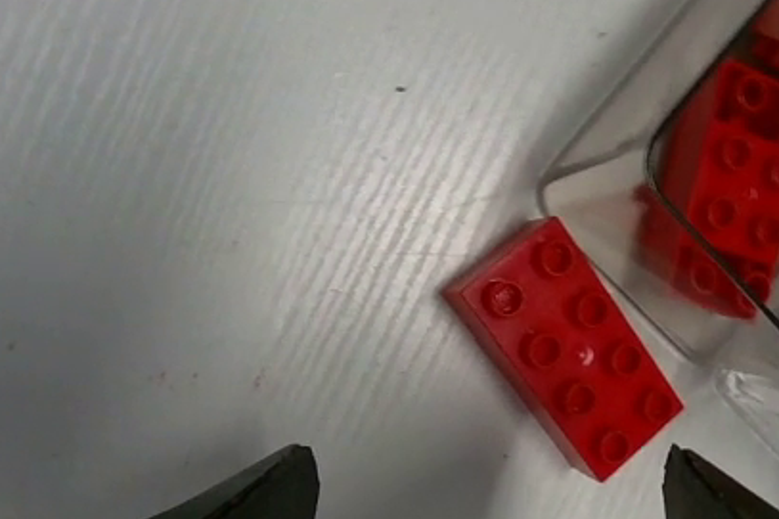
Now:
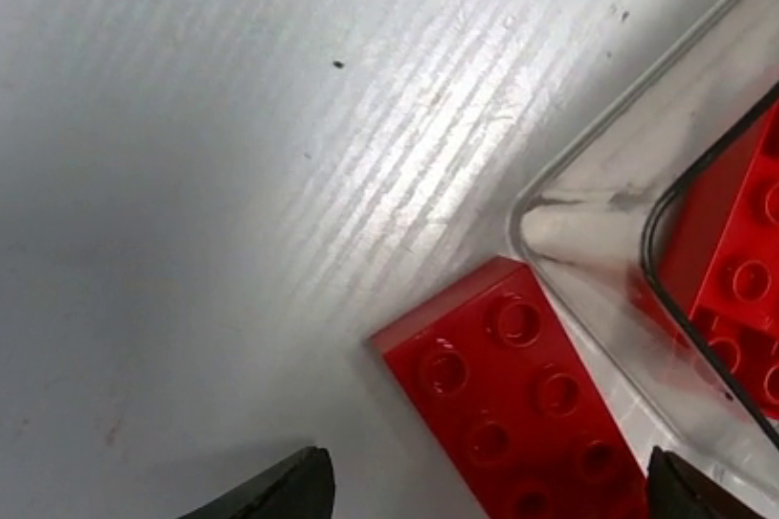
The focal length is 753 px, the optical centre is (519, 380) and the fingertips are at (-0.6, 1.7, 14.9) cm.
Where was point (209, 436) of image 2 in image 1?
[330, 375]
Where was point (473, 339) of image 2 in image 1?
[524, 274]
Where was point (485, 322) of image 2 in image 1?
[531, 261]
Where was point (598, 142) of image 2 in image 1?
[596, 124]
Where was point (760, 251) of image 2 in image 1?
[726, 190]
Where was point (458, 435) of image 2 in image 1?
[519, 348]
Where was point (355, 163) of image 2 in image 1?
[418, 160]
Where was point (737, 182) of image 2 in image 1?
[702, 141]
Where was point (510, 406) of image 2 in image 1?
[556, 321]
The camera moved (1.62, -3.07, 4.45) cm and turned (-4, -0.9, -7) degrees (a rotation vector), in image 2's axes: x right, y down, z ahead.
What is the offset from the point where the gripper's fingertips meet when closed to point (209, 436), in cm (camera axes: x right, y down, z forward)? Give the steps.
In image 1: (330, 375)
Lens distortion: small
Without the rotation = (330, 375) rotated by (4, 0.9, 7) degrees = (347, 300)
Shift in x = 347 − 209 = 138 px
Pixels from centre = 347 − 519 = -172 px
Depth = (focal length × move right − pixels from centre × move ahead) / shift = (753 × 1.62 − (-172) × 4.45) / 138 = (1219.86 − (-765.4)) / 138 = 1985.26 / 138 = 14.4 cm
Right of the camera = (x − centre x) × depth / focal length = (209 − 519) × 14.4 / 753 = -5.9 cm
Down from the camera = (y − centre y) × depth / focal length = (436 − 380) × 14.4 / 753 = 1.1 cm
From the fingertips = (right, down, depth) − fingertips = (-5.9, 1.1, 14.4) − (-0.6, 1.7, 14.9) = (-5.3, -0.6, -0.5) cm
Would the fingertips close on that exact spot? no
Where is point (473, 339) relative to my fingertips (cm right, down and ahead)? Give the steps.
In image 1: (524, 274)
Lens distortion: small
Without the rotation = (524, 274) rotated by (4, 0.9, 7) degrees = (552, 222)
Shift in y = 222 − 339 = -117 px
Pixels from centre = 222 − 380 = -158 px
Depth = (focal length × move down − pixels from centre × move ahead) / shift = (753 × (-3.07) − (-158) × 4.45) / (-117) = (-2311.71 − (-703.1)) / (-117) = -1608.61 / (-117) = 13.7 cm
Right of the camera = (x − centre x) × depth / focal length = (473 − 519) × 13.7 / 753 = -0.8 cm
Down from the camera = (y − centre y) × depth / focal length = (339 − 380) × 13.7 / 753 = -0.7 cm
From the fingertips = (right, down, depth) − fingertips = (-0.8, -0.7, 13.7) − (-0.6, 1.7, 14.9) = (-0.2, -2.4, -1.2) cm
Would the fingertips close on that exact spot? no
